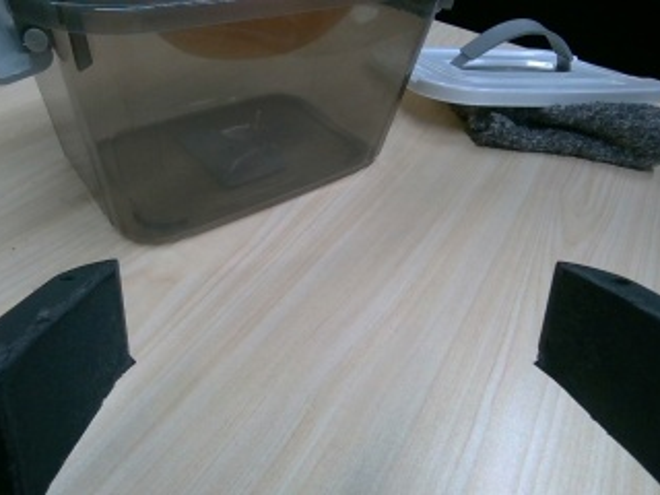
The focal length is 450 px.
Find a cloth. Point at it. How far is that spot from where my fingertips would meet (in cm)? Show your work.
Where the fingertips would meet: at (330, 277), depth: about 11.4 cm
Cloth: at (625, 135), depth: about 34.7 cm
Forward = object depth - fingertip depth = 34.7 - 11.4 = 23.3 cm
Right of the fingertips: about 25.0 cm
Down from the fingertips: about -9.6 cm
Distance = sqrt(forward^2 + right^2 + down^2) = sqrt(23.3^2 + 25.0^2 + (-9.6)^2) = 35.5 cm
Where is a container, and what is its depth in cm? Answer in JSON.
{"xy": [221, 100], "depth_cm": 20.6}
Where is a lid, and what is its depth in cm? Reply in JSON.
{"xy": [479, 77], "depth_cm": 36.5}
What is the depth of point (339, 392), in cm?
19.8
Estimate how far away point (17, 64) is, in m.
0.168
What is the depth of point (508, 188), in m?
0.324
